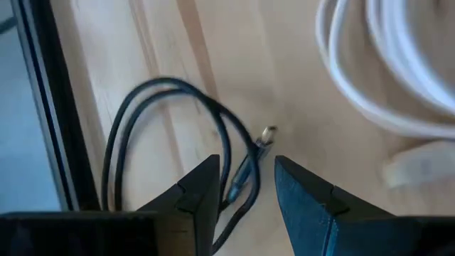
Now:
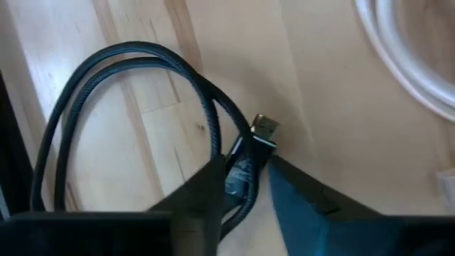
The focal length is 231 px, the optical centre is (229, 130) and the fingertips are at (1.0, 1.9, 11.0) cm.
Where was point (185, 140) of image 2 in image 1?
[203, 143]
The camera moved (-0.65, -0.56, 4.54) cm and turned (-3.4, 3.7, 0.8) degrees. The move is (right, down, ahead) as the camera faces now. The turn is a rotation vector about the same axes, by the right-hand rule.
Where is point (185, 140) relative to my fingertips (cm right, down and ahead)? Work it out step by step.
Same point in image 1: (203, 143)
Lens distortion: small
With the camera's turn undone = (203, 143) rotated by (3.4, -3.7, -0.8) degrees = (188, 130)
Parallax in y = 130 - 140 = -10 px
Pixels from centre = 130 - 130 = 0 px
Depth = (focal length * move down - pixels from centre * move ahead) / parallax = (231 * (-0.56) - 0 * 4.54) / (-10) = (-129.36 - 0) / (-10) = -129.36 / (-10) = 12.9 cm
Right of the camera = (x - centre x) * depth / focal length = (185 - 229) * 12.9 / 231 = -2.5 cm
Down from the camera = (y - centre y) * depth / focal length = (140 - 130) * 12.9 / 231 = 0.6 cm
From the fingertips = (right, down, depth) - fingertips = (-2.5, 0.6, 12.9) - (1.0, 1.9, 11.0) = (-3.5, -1.3, 1.9) cm
If I closed now, would that point be between the fingertips? no
